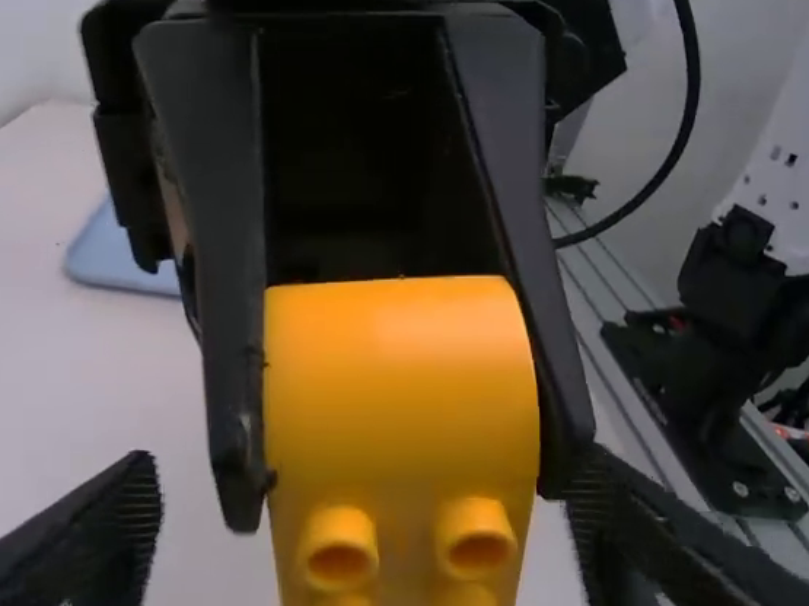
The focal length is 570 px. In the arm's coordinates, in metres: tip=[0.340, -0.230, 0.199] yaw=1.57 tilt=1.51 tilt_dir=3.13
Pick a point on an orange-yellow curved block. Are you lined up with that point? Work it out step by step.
Orange-yellow curved block: at (400, 383)
Going straight down, the gripper lands at: (365, 478)
Gap right in the image ≈ -0.002 m
Gap up in the image ≈ -0.016 m (measured parallel to the ground, though from here the point appears above the landing spot)
Image right, in the arm's axes = (cos(yaw), sin(yaw)) = (cos(1.57), sin(1.57)) = (0.001, 1.000)
Image up, in the arm's axes = (-sin(yaw), cos(yaw)) = (-1.000, 0.001)
Move = gap right · image right + gap up · image up = -0.002 · (0.001, 1.000) + (-0.016) · (-1.000, 0.001) = (0.016, -0.002) m
New position = tip + move = (0.340, -0.230) + (0.016, -0.002) = (0.356, -0.232) m
Distance to move = √(0.016² + (-0.002)²) = 0.016 m
Lined up (within 0.02 m)? 0.016 < 0.02, so yes
